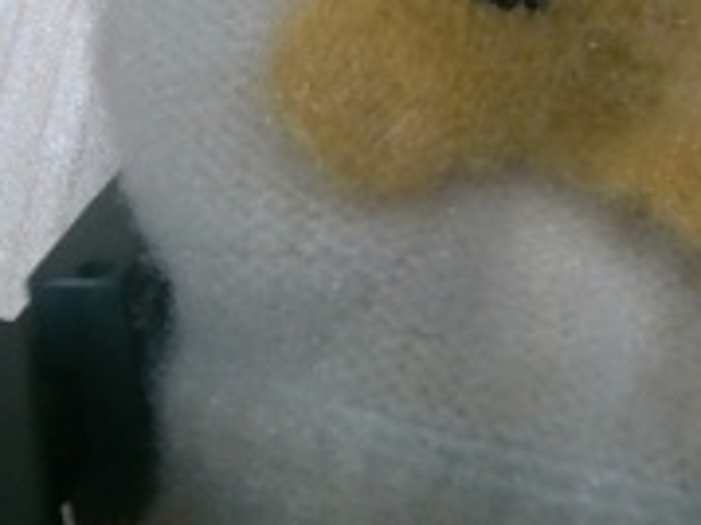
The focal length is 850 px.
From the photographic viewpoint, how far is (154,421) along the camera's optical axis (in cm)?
7.6

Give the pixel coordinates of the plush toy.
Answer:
[503, 248]

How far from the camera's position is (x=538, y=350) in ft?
0.209

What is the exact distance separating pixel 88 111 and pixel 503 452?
0.241 feet

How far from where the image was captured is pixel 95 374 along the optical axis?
75 millimetres

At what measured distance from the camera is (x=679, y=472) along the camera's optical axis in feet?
0.211

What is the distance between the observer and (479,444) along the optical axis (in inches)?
2.56

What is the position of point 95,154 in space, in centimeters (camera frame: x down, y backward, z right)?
(-1.4, -11.1, -3.2)

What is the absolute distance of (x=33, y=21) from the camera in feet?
0.372

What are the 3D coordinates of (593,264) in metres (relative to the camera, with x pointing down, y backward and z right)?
(0.000, -0.063, 0.018)

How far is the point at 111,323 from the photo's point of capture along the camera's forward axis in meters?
0.074

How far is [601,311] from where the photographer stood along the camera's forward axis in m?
0.063
